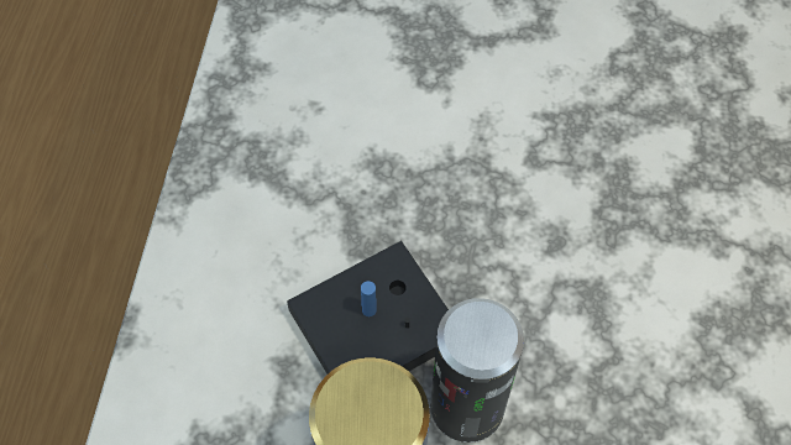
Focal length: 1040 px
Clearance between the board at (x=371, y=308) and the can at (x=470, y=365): 19 millimetres
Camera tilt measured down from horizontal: 61°
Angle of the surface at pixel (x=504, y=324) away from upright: 90°
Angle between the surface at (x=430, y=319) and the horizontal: 0°
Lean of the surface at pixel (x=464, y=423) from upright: 0°
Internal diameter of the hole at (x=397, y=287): 13 millimetres
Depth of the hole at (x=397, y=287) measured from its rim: 11 millimetres
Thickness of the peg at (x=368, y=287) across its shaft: 11 millimetres
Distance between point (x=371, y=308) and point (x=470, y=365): 146 millimetres
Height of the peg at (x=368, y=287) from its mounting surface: 38 millimetres
